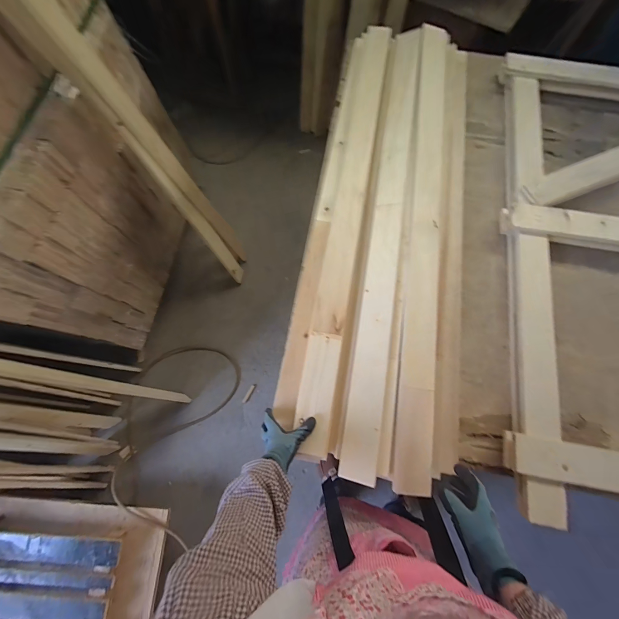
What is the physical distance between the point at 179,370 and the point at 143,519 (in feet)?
1.752

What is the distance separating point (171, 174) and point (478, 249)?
3.098ft

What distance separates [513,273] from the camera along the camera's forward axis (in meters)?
0.700

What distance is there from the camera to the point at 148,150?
80.5 centimetres

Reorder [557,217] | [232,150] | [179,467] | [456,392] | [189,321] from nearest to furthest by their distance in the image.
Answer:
[456,392]
[557,217]
[179,467]
[189,321]
[232,150]

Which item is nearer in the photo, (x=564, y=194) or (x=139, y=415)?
(x=564, y=194)

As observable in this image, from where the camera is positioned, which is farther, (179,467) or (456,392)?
(179,467)

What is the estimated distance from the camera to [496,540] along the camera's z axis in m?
0.381

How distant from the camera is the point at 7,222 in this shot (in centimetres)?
65.9

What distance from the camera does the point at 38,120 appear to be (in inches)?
27.31

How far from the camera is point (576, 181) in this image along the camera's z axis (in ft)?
2.245

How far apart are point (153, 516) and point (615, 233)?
164.8 centimetres

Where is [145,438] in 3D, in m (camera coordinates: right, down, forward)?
(-0.691, 0.544, 1.171)

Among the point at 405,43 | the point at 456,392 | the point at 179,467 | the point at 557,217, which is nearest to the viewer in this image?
the point at 456,392

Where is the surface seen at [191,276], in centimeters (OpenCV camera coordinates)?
(-57.8, -15.9, 135.8)

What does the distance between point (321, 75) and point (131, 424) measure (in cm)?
185.2

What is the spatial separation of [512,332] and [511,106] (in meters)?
0.681

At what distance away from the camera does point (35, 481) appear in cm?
97.6

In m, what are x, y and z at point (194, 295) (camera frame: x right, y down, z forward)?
(-0.562, -0.065, 1.346)

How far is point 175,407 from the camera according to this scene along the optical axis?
3.924 ft

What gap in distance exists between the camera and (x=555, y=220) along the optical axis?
0.701m

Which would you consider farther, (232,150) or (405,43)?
(232,150)

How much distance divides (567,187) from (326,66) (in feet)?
4.033
